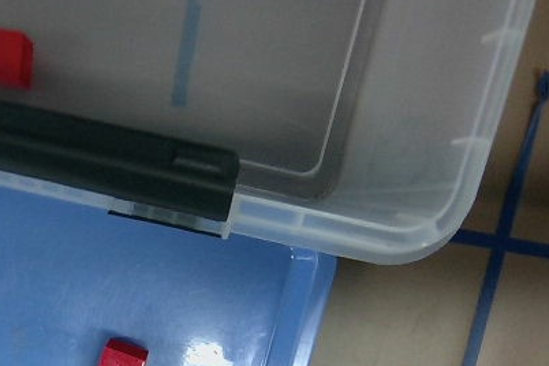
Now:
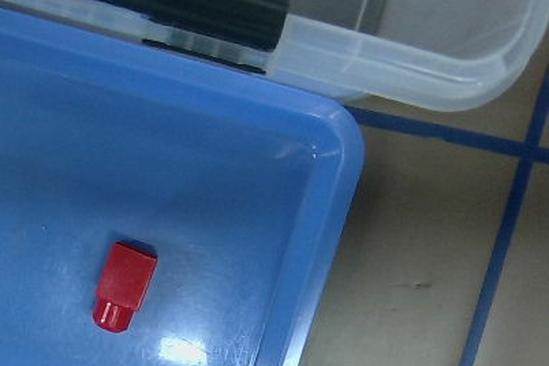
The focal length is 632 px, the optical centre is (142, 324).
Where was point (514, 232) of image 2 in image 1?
[490, 318]
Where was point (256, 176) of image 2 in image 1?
[238, 275]
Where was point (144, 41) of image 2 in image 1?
[109, 212]
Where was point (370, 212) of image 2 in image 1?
[349, 303]
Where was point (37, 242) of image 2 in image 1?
[37, 341]
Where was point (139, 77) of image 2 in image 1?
hidden
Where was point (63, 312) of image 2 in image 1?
out of view
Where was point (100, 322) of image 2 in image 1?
out of view
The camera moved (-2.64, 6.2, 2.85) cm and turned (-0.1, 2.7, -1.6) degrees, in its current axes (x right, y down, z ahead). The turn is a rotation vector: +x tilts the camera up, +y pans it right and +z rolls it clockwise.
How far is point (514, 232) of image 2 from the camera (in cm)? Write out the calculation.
Match in image 1: (490, 318)
Lens distortion: small
With the camera's turn undone = (490, 318) rotated by (0.1, -2.7, 1.6) degrees = (452, 326)
Parallax in y = 326 − 232 = 94 px
Pixels from centre = 326 − 324 = 2 px
Depth = (focal length × move down − pixels from centre × move ahead) / parallax = (632 × 6.2 − 2 × 2.85) / 94 = (3918.4 − 5.7) / 94 = 3912.7 / 94 = 41.6 cm
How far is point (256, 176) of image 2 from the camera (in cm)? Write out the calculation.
Match in image 1: (238, 275)
Lens distortion: small
With the camera's turn undone = (238, 275) rotated by (0.1, -2.7, 1.6) degrees = (209, 276)
Parallax in y = 276 − 176 = 100 px
Pixels from centre = 276 − 324 = -48 px
Depth = (focal length × move down − pixels from centre × move ahead) / parallax = (632 × 6.2 − (-48) × 2.85) / 100 = (3918.4 − (-136.8)) / 100 = 4055.2 / 100 = 40.6 cm
